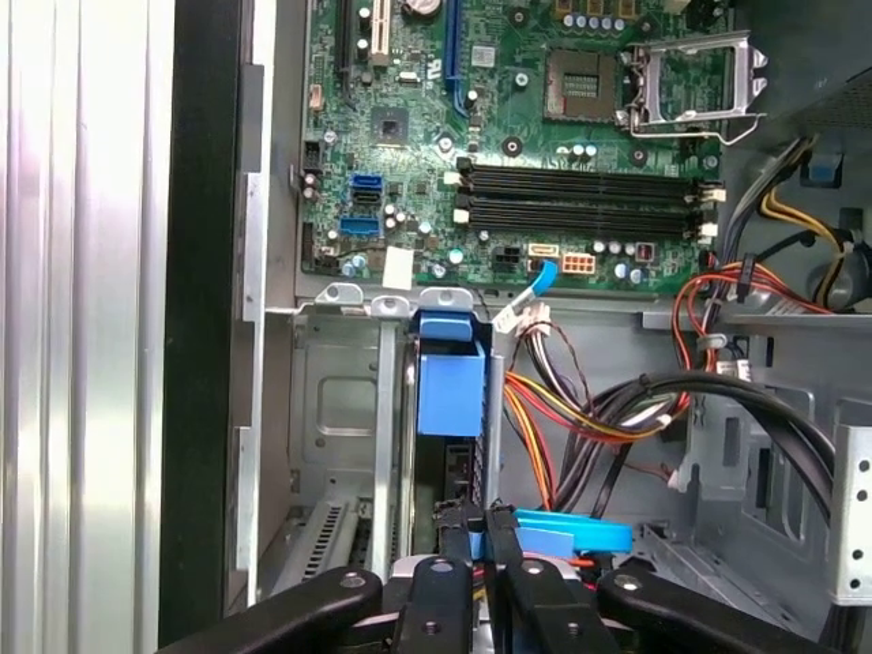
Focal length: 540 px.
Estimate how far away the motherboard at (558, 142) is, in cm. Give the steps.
Real size ≈ 24.3 cm
Edges: (304, 133), (720, 148)
Size in pixels = √((720 - 304)² + (148 - 133)²) = 416 px
Depth = focal length · real size / size in pixels = 540 · 24.3 / 416 = 31.5 cm
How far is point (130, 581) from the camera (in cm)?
32.7
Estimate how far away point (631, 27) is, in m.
0.31
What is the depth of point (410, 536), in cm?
18.1
